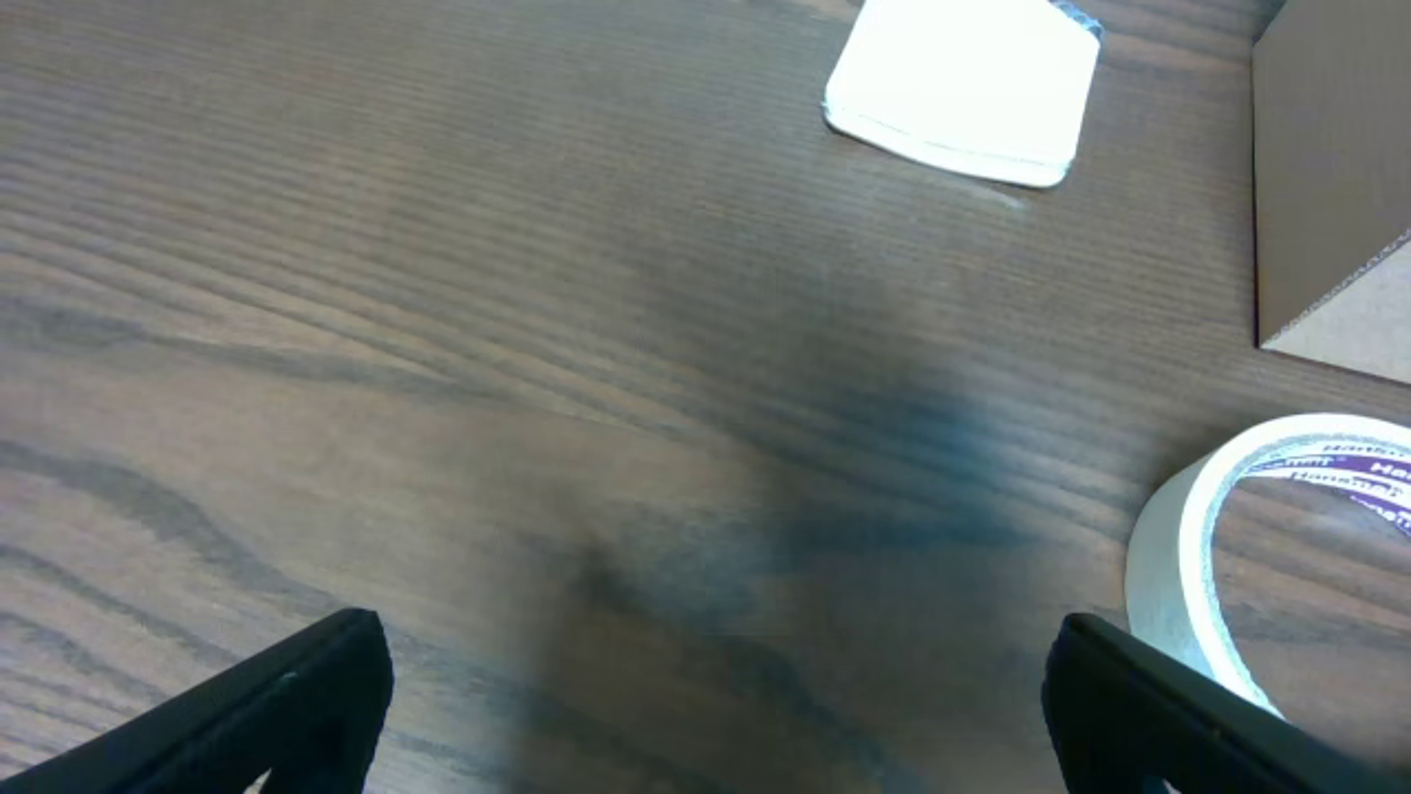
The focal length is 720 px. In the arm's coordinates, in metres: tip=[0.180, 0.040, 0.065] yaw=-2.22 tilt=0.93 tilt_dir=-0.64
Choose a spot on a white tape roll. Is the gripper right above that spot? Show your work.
White tape roll: pixel (1334, 451)
Where the gripper would land: (708, 698)
Offset right in the image ≈ 0.149 m
Offset up in the image ≈ 0.054 m
Image right, in the arm's axes = (cos(yaw), sin(yaw)) = (cos(-2.22), sin(-2.22)) = (-0.605, -0.797)
Image up, in the arm's axes = (-sin(yaw), cos(yaw)) = (0.797, -0.605)
Move = offset right × image right + offset up × image up = 0.149 × (-0.605, -0.797) + 0.054 × (0.797, -0.605) = (-0.047, -0.151) m
Goal = tip + move = (0.180, 0.040) + (-0.047, -0.151) = (0.133, -0.111) m
Distance to move = √((-0.047)² + (-0.151)²) = 0.158 m
Lined up (within 0.02 m)? 0.158 ≥ 0.02, so no
